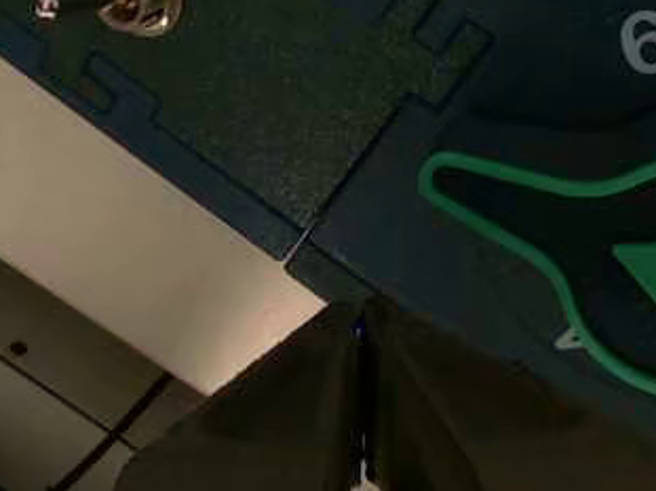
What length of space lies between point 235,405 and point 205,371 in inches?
9.11

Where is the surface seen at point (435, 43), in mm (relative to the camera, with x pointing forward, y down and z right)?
(145, -33, 17)

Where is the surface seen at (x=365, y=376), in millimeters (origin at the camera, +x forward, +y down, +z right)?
(128, 18, 5)

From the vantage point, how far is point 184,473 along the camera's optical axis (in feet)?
0.27

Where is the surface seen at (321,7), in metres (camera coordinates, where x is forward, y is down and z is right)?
(0.148, -0.040, -0.001)

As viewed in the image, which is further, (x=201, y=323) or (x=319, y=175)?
(x=201, y=323)

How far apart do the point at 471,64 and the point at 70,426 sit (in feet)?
1.31

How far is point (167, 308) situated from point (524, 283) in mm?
177

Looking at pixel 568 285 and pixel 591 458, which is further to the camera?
pixel 568 285

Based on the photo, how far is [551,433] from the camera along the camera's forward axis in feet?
0.29

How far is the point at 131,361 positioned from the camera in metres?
0.50

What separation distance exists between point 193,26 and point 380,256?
0.06m

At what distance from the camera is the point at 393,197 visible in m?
0.16

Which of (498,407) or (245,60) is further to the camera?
(245,60)

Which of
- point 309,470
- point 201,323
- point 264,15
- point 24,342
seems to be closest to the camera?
point 309,470

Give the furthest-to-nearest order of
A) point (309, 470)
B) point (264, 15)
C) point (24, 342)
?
point (24, 342) > point (264, 15) > point (309, 470)

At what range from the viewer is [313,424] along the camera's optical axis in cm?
9.4

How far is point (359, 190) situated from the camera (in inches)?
6.44

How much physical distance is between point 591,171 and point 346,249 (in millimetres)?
55

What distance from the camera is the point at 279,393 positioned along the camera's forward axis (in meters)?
0.10

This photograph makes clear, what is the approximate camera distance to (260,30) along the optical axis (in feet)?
0.51

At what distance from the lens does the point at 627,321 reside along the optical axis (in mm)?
137

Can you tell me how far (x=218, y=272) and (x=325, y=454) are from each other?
0.701 feet
